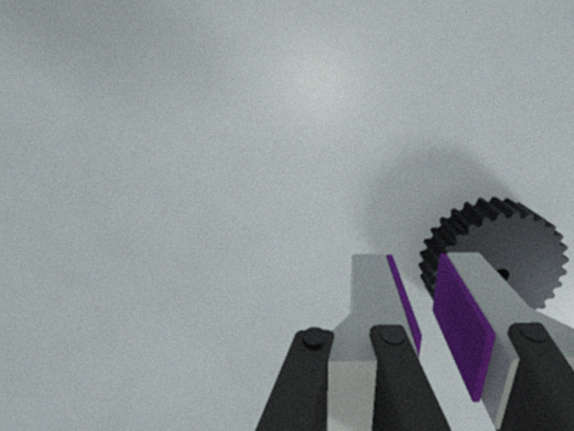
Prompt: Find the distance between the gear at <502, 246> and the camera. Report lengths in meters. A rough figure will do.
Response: 0.13 meters

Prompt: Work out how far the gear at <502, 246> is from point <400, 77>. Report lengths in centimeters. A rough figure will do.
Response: 7 centimeters

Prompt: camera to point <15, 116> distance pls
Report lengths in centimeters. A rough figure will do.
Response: 13 centimeters

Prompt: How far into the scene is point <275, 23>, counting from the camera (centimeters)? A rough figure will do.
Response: 11 centimeters

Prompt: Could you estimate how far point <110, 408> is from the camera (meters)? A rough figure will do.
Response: 0.18 meters

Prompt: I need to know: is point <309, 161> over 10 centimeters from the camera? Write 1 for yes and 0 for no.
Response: 1

